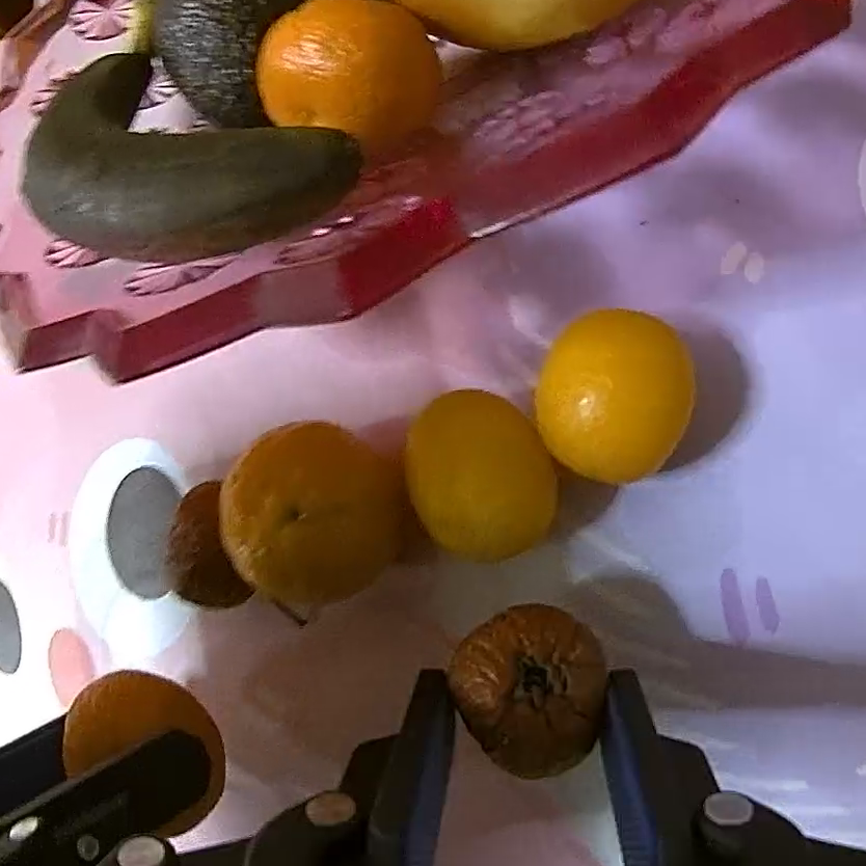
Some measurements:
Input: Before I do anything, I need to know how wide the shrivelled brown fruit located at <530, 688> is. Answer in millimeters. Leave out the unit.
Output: 30
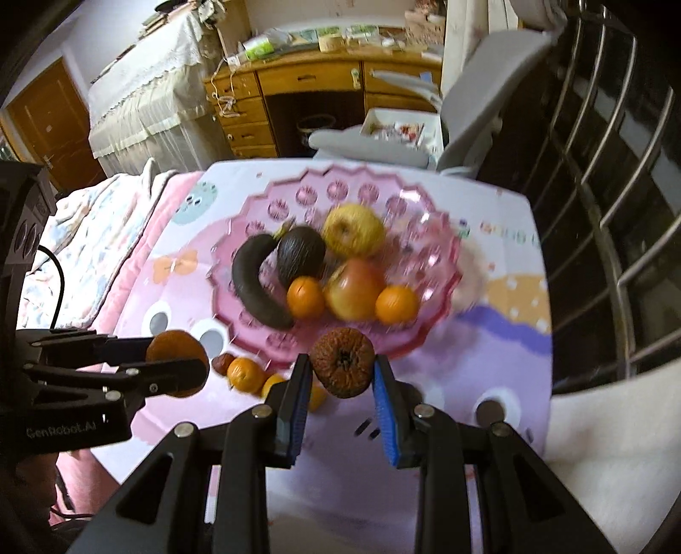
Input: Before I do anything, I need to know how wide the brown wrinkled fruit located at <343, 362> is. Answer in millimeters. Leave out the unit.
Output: 28
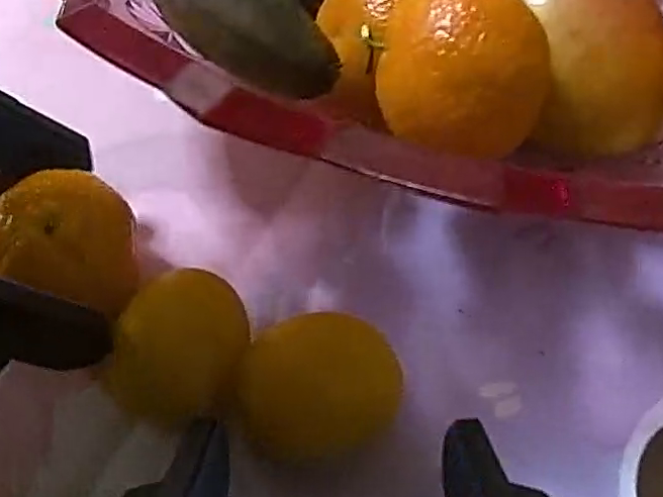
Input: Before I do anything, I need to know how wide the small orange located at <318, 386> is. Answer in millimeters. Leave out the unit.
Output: 34
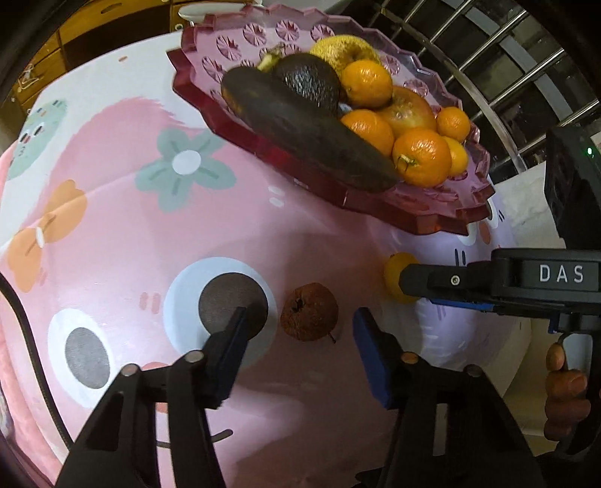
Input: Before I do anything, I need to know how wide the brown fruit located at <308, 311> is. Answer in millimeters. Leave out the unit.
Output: 32
